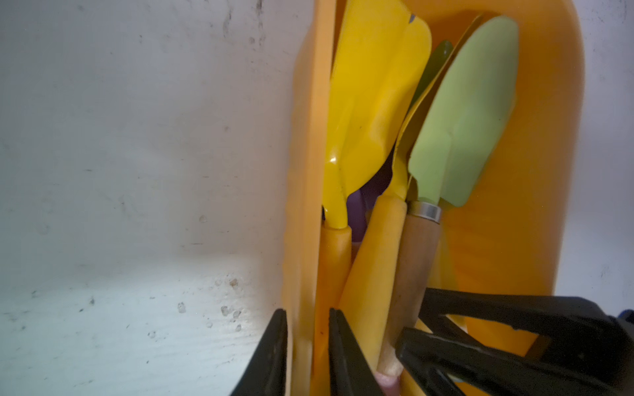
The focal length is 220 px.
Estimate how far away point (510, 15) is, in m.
0.123
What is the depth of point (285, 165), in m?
0.132
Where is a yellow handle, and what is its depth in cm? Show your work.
Pixel: (364, 304)
Edge pixels: (348, 276), (392, 285)
Size in pixels = √((392 − 348)² + (285 − 276)²) = 45 px
Real size ≈ 2.4 cm
Distance from the camera = focal length × real size / size in pixels = 220 × 2.4 / 45 = 11.7 cm
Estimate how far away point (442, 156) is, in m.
0.131
